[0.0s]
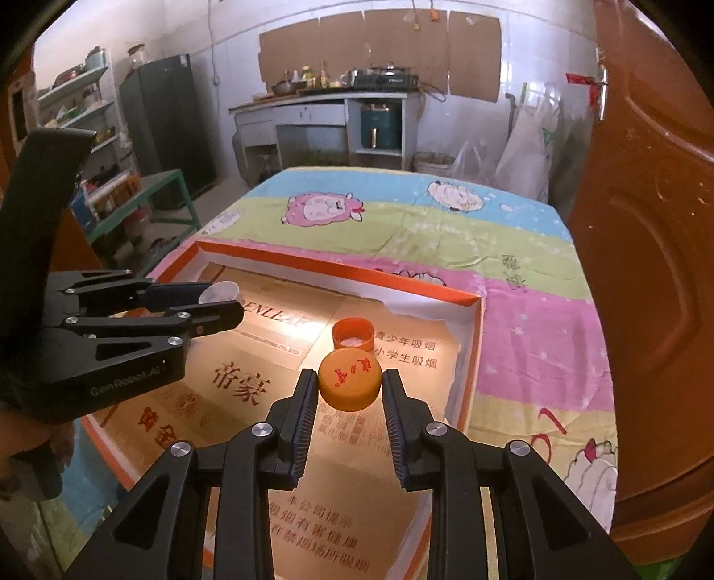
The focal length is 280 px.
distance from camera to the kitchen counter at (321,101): 126 cm
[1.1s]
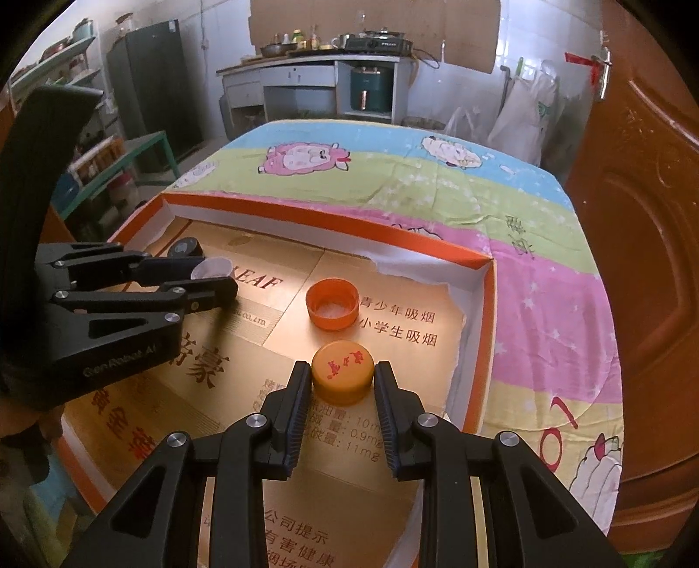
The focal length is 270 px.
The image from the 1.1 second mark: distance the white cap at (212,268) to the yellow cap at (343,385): 12 cm
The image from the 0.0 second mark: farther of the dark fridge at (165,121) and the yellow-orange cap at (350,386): The dark fridge
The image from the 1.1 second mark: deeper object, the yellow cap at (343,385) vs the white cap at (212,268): The white cap
